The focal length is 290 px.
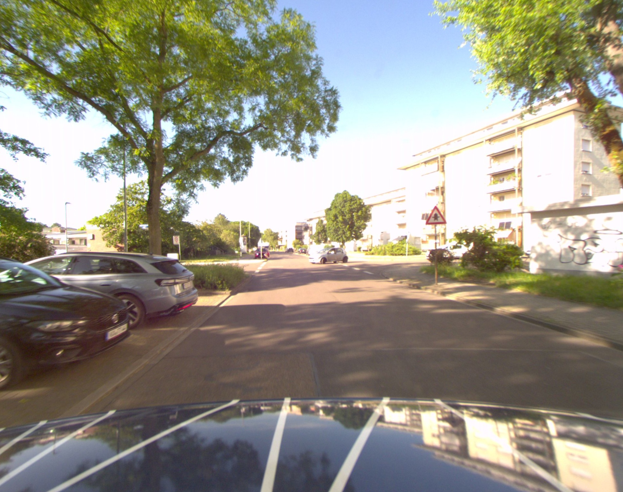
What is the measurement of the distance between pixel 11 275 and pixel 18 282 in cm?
31

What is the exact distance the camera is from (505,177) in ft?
154

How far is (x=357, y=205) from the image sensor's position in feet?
169

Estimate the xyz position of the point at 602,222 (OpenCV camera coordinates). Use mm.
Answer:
(9369, -754, 10353)

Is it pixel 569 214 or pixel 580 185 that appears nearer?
pixel 569 214

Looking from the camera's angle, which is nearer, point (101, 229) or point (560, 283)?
point (560, 283)

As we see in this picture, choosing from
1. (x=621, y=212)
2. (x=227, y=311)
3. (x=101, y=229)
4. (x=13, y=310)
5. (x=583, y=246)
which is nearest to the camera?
(x=13, y=310)

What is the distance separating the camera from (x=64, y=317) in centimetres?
344

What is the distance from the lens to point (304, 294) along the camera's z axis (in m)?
10.3

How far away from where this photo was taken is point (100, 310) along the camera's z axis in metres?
4.04

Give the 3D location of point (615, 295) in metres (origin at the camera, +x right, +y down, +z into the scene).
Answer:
(7.49, 1.24, 7.90)

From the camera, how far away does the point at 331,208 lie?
185 feet

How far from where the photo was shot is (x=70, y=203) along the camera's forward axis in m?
22.0

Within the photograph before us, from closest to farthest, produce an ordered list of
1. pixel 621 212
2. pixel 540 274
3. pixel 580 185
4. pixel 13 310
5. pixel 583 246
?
pixel 13 310 → pixel 621 212 → pixel 583 246 → pixel 540 274 → pixel 580 185

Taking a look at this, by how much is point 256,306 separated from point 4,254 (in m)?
19.0

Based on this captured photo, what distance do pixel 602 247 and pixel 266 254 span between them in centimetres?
3459

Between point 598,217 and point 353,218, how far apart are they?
48.4 metres

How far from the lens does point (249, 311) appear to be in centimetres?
793

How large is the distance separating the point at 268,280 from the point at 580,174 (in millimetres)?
43302

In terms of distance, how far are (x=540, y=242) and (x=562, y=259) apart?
926 millimetres

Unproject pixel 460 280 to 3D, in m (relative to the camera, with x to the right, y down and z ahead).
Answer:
(6.20, 1.48, 12.90)

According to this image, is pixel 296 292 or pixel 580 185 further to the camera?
pixel 580 185

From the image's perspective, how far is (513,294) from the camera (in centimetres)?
956
